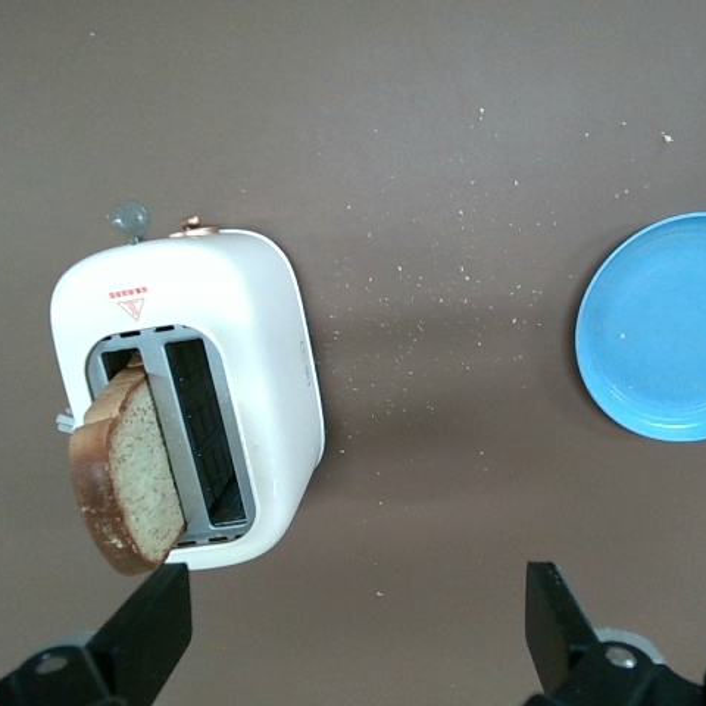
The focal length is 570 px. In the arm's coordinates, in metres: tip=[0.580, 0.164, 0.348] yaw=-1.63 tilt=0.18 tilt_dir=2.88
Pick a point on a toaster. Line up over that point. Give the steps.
Toaster: pixel (203, 302)
Going straight down, the gripper lands at: (398, 325)
Error right in the picture ~ -0.109 m
Error up in the picture ~ 0.050 m
Picture right, in the arm's axes = (cos(yaw), sin(yaw)) = (cos(-1.63), sin(-1.63)) = (-0.059, -0.998)
Picture up, in the arm's axes = (-sin(yaw), cos(yaw)) = (0.998, -0.059)
Move = error right * picture right + error up * picture up = -0.109 * (-0.059, -0.998) + 0.050 * (0.998, -0.059) = (0.056, 0.106) m
Goal = tip + move = (0.580, 0.164) + (0.056, 0.106) = (0.636, 0.270) m
Distance to move = sqrt(0.056**2 + 0.106**2) = 0.120 m
Already lined up (within 0.02 m)? 0.120 >= 0.02, so no
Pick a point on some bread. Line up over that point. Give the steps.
Bread: pixel (121, 471)
Going straight down, the gripper lands at: (398, 325)
Error right in the picture ~ -0.143 m
Error up in the picture ~ -0.033 m
Picture right, in the arm's axes = (cos(yaw), sin(yaw)) = (cos(-1.63), sin(-1.63)) = (-0.059, -0.998)
Picture up, in the arm's axes = (-sin(yaw), cos(yaw)) = (0.998, -0.059)
Move = error right * picture right + error up * picture up = -0.143 * (-0.059, -0.998) + (-0.033) * (0.998, -0.059) = (-0.024, 0.145) m
Goal = tip + move = (0.580, 0.164) + (-0.024, 0.145) = (0.556, 0.309) m
Distance to move = sqrt((-0.024)**2 + 0.145**2) = 0.147 m
Already lined up (within 0.02 m)? 0.147 >= 0.02, so no
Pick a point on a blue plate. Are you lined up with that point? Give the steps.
Blue plate: pixel (696, 315)
Going straight down, the gripper lands at: (398, 325)
Error right in the picture ~ 0.260 m
Error up in the picture ~ 0.005 m
Picture right, in the arm's axes = (cos(yaw), sin(yaw)) = (cos(-1.63), sin(-1.63)) = (-0.059, -0.998)
Picture up, in the arm's axes = (-sin(yaw), cos(yaw)) = (0.998, -0.059)
Move = error right * picture right + error up * picture up = 0.260 * (-0.059, -0.998) + 0.005 * (0.998, -0.059) = (-0.010, -0.260) m
Goal = tip + move = (0.580, 0.164) + (-0.010, -0.260) = (0.570, -0.096) m
Distance to move = sqrt((-0.010)**2 + (-0.260)**2) = 0.260 m
Lined up (within 0.02 m)? 0.260 >= 0.02, so no
